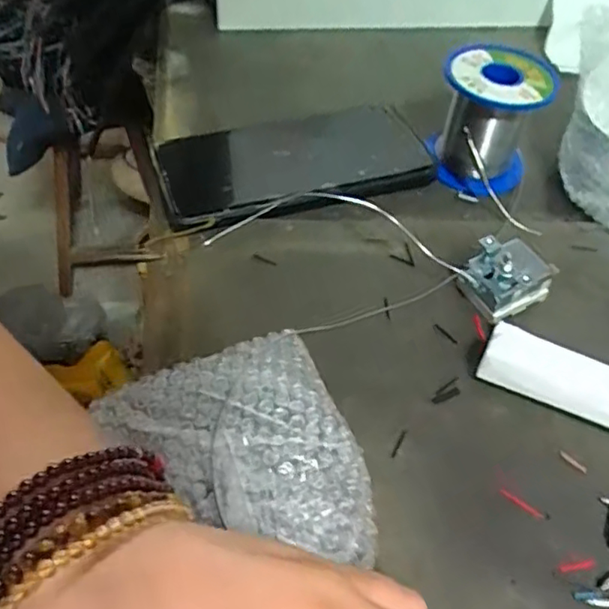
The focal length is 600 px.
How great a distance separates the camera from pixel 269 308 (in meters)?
0.308

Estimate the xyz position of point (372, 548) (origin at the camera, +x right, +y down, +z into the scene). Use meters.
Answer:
(0.024, 0.085, 0.208)

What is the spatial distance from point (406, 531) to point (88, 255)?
3.224 ft

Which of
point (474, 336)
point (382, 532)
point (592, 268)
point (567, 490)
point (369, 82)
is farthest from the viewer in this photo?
point (369, 82)

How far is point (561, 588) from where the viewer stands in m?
0.228

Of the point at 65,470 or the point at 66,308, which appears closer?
the point at 65,470

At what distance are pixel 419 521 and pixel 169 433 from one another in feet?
0.342

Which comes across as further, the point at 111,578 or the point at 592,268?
the point at 592,268

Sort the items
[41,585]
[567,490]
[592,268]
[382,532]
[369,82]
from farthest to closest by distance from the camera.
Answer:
1. [369,82]
2. [592,268]
3. [567,490]
4. [382,532]
5. [41,585]

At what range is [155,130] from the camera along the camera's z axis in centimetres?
43.9

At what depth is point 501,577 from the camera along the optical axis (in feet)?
0.747

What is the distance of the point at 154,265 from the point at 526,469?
0.204 meters

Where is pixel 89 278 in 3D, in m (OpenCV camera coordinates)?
(-0.428, -0.052, 1.191)

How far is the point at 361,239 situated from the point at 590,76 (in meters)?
0.181

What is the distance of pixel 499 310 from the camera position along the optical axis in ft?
0.991

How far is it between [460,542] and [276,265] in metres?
0.163

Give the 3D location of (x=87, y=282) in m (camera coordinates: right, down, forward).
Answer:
(-0.432, -0.044, 1.191)

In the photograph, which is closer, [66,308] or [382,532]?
[382,532]

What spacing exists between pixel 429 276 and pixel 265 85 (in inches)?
9.77

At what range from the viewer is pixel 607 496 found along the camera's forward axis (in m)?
0.252

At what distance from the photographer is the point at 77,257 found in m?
1.090

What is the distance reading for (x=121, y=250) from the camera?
1105 millimetres

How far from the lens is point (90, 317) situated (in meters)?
1.088
